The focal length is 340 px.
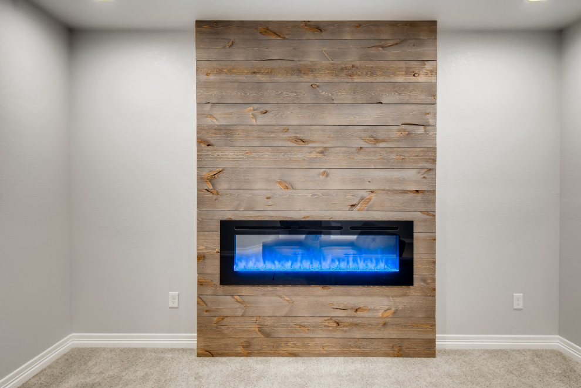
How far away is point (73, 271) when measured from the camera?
2709mm

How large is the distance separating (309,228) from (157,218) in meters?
1.20

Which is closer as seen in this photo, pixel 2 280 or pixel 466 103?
pixel 2 280

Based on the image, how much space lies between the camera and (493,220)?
270 centimetres

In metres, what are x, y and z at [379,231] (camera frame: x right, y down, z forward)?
(0.65, 0.28, 2.53)

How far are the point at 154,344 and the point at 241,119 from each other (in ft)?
6.12

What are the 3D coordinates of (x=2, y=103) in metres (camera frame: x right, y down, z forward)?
(-1.74, -0.54, 2.08)

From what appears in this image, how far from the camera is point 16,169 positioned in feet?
7.14

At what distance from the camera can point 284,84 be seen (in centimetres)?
253

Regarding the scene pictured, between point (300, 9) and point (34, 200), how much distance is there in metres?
2.22

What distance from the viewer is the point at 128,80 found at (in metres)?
2.70

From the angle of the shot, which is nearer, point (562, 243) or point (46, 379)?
point (46, 379)

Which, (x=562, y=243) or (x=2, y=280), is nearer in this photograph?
(x=2, y=280)

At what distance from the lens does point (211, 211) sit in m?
2.55

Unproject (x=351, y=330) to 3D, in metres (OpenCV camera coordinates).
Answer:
(0.45, 1.00, 2.53)

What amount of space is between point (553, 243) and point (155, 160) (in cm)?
317

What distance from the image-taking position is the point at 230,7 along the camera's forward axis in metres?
2.34

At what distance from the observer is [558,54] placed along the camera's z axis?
8.83ft

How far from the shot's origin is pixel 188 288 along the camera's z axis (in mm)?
2719

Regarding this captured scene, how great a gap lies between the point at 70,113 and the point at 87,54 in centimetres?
48

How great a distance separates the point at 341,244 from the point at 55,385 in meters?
2.07
